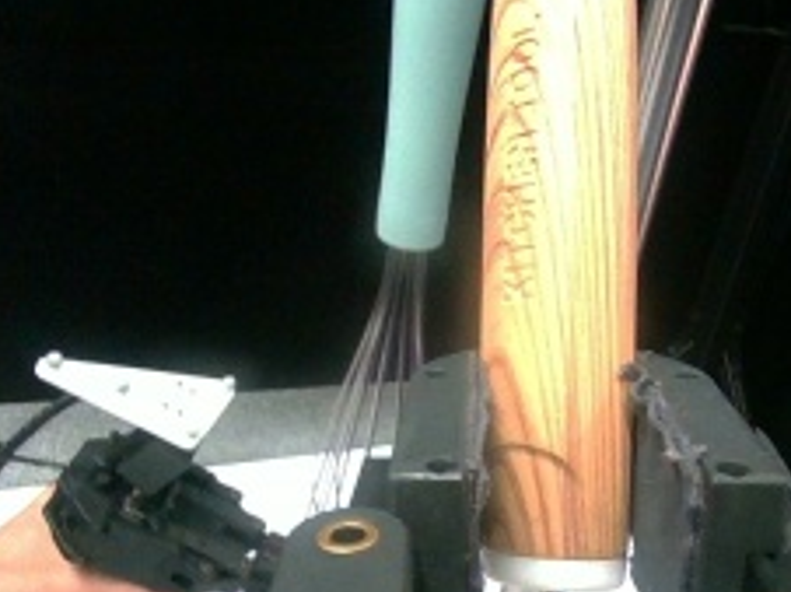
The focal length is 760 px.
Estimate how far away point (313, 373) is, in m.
1.430
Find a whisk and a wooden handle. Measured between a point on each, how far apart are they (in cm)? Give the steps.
Whisk: at (421, 103), depth ~ 21.3 cm
Wooden handle: at (565, 103), depth ~ 10.5 cm
Difference across the image ~ 4.9 cm
Depth difference = 21.3 - 10.5 = 10.8 cm
Distance = sqrt(difference across the image**2 + depth difference**2) = sqrt(4.9**2 + 10.8**2) = 11.9 cm
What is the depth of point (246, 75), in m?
1.086
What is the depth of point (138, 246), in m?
1.177
